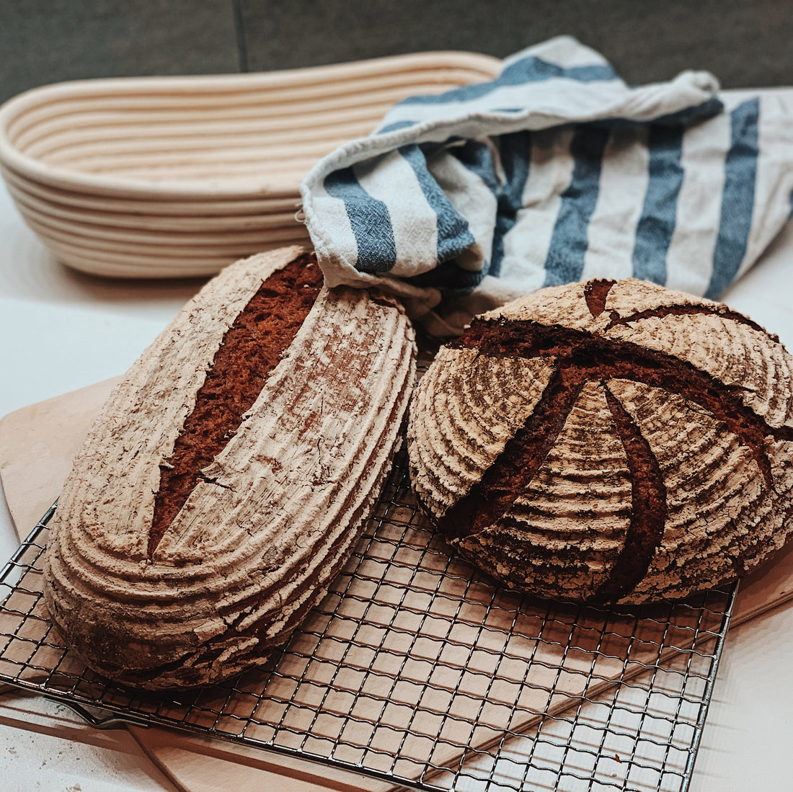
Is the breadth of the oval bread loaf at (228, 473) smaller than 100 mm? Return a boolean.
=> false
